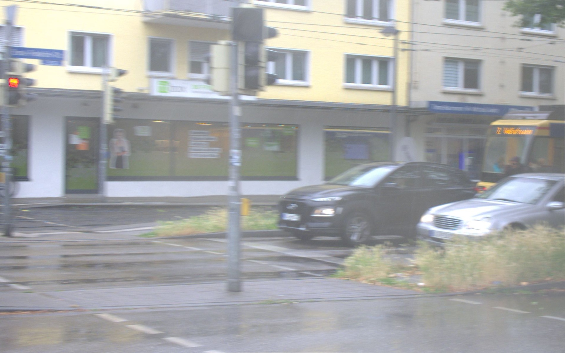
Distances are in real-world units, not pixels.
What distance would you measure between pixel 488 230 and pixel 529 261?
2.73 meters

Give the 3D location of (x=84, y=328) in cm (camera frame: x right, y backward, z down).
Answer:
(-179, -918, 140)

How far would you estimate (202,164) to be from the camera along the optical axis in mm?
35237

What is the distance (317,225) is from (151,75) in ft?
57.5

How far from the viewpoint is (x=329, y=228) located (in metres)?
17.6

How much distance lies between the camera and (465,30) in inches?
1632

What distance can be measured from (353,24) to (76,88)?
11437 mm

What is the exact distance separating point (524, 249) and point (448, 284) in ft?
4.55

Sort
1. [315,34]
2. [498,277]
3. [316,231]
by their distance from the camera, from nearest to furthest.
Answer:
[498,277]
[316,231]
[315,34]

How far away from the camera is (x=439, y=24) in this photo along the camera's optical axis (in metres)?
40.7

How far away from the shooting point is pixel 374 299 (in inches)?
451

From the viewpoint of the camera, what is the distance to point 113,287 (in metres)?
12.0

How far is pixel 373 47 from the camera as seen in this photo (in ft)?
128

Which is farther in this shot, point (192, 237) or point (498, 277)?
point (192, 237)

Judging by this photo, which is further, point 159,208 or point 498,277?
point 159,208

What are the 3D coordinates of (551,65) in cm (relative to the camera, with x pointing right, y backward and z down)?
(1184, -4415, -468)

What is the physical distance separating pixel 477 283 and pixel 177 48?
78.7 feet

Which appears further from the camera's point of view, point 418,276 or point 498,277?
point 418,276

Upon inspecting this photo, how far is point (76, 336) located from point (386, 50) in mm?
31731

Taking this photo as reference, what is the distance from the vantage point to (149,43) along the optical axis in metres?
33.9

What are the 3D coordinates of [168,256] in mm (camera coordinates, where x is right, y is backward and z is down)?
(-1745, -15731, 1289)

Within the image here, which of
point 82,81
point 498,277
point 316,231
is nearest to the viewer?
point 498,277

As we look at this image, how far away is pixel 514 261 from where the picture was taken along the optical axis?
12465 millimetres
